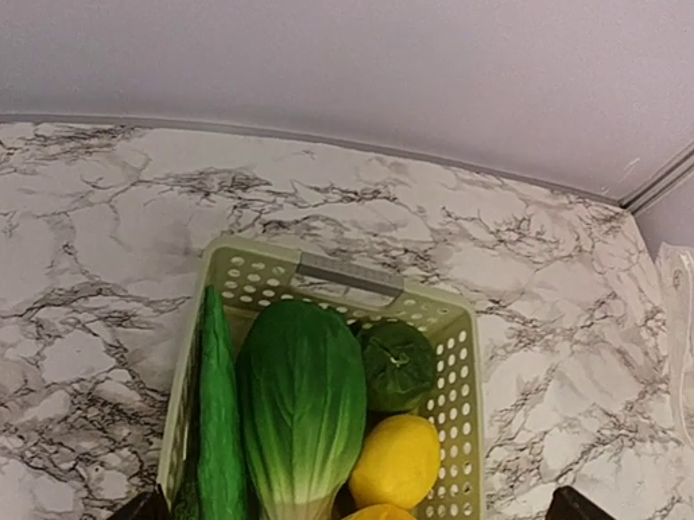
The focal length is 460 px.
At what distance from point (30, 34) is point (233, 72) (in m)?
0.21

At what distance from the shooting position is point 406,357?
13.17 inches

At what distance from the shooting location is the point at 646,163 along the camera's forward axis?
0.66 meters

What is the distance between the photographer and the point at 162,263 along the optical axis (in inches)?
14.15

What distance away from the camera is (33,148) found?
0.36 m

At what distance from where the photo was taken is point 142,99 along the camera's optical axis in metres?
0.42

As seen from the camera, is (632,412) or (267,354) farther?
(632,412)

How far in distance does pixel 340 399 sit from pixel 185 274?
0.566ft

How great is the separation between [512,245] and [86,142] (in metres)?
0.49

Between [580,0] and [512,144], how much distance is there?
0.23 m

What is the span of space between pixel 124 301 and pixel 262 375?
0.452 ft

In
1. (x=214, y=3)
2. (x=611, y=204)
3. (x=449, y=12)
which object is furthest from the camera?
(x=611, y=204)

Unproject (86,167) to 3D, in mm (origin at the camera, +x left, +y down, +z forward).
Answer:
(245, -90, 376)

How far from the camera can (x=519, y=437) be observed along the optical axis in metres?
0.40

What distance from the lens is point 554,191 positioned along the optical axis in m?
0.65

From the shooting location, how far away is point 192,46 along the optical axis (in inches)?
15.28

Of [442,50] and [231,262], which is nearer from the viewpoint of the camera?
[231,262]

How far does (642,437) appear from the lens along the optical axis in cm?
46.7

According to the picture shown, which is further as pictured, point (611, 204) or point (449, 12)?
point (611, 204)

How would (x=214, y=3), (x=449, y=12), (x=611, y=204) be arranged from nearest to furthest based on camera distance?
1. (x=214, y=3)
2. (x=449, y=12)
3. (x=611, y=204)

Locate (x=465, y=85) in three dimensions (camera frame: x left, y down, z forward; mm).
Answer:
(-136, -202, 488)

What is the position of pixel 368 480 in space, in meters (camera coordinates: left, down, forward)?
(-0.014, 0.148, 0.282)

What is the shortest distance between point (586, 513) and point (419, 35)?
44.7 cm
